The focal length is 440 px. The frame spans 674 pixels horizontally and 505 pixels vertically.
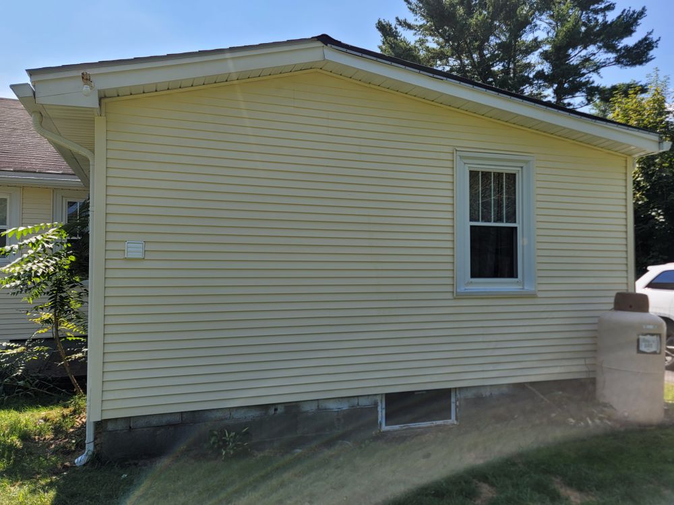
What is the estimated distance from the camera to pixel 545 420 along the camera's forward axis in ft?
16.1

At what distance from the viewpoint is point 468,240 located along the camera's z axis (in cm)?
502

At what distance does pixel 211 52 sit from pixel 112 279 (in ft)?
7.25

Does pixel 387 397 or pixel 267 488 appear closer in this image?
pixel 267 488

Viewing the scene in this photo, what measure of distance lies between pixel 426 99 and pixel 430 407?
3452 millimetres

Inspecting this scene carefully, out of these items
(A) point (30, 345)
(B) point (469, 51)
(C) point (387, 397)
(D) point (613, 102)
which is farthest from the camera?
(B) point (469, 51)

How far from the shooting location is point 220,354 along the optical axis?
4184mm

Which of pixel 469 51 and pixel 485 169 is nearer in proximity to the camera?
pixel 485 169

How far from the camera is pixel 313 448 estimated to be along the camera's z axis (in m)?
4.36

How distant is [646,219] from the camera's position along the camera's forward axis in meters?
11.4

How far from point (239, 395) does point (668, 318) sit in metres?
7.20

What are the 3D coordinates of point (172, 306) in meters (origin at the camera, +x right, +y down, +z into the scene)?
(-1.51, 0.49, 4.07)

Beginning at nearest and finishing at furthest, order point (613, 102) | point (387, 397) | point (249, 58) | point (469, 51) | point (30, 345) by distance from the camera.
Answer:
point (249, 58), point (387, 397), point (30, 345), point (613, 102), point (469, 51)

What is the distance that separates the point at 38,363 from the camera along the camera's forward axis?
250 inches

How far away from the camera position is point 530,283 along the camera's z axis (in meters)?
5.18

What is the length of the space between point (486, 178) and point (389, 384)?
8.70ft

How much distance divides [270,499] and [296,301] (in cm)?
177

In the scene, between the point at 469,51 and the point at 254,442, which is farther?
the point at 469,51

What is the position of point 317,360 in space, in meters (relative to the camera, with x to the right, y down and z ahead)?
(-0.19, 1.09, 4.45)

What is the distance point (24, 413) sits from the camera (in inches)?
201

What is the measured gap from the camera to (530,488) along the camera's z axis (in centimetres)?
347

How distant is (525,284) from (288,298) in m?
2.83

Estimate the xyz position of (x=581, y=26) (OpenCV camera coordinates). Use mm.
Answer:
(9791, -9037, 17609)
